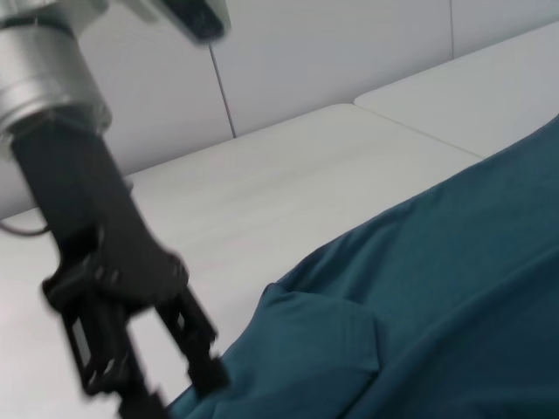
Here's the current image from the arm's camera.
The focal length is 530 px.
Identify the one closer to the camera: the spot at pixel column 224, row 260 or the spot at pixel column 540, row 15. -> spot at pixel column 224, row 260
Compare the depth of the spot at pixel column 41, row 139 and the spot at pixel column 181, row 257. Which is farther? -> spot at pixel column 181, row 257
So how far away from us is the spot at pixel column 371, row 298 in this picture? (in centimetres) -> 39.9
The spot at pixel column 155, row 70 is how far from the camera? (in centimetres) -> 69.0
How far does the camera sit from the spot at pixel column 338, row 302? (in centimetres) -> 39.1
